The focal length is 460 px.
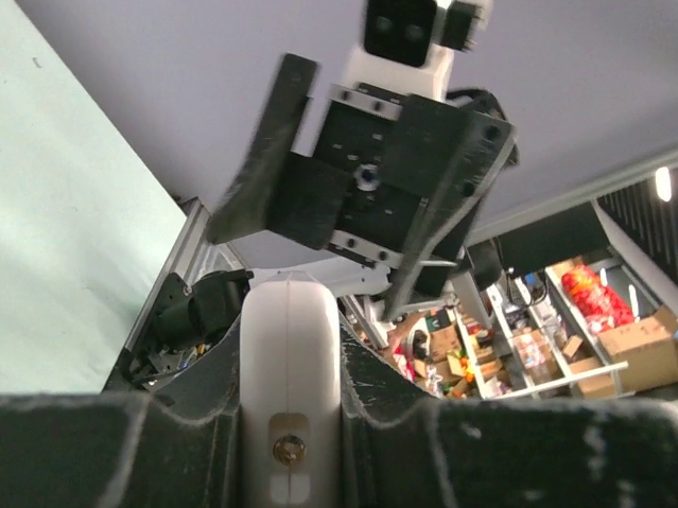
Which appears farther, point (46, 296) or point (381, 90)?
point (46, 296)

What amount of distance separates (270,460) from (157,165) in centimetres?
81.5

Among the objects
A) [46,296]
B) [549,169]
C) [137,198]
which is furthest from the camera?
[549,169]

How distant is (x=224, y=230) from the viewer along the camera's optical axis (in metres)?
0.215

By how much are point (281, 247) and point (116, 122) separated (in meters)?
0.368

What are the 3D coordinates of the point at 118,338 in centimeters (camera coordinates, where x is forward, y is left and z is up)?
(53.7, 27.1, -10.4)

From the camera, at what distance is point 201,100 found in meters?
0.731

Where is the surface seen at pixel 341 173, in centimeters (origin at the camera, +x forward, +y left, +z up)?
(26.3, -0.1, 4.6)

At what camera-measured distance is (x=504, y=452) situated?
0.041 meters

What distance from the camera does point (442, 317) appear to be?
14.715 feet

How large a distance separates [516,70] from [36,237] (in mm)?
711

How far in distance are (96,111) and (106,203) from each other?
16.1cm

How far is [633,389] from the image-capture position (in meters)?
3.772

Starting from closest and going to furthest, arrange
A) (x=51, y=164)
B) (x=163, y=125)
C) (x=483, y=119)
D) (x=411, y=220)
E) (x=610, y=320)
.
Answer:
(x=483, y=119) → (x=411, y=220) → (x=51, y=164) → (x=163, y=125) → (x=610, y=320)

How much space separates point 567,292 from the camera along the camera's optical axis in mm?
4283

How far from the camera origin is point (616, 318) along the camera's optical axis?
3.929 meters

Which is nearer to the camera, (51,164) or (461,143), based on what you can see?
(461,143)

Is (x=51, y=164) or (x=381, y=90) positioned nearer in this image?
(x=381, y=90)

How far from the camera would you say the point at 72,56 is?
0.678 metres

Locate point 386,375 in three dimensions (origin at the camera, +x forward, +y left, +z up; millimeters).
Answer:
(87, -9, -23)

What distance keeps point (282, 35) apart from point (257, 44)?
4.1 centimetres

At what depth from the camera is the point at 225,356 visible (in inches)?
4.09

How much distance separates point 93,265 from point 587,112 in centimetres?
78.2
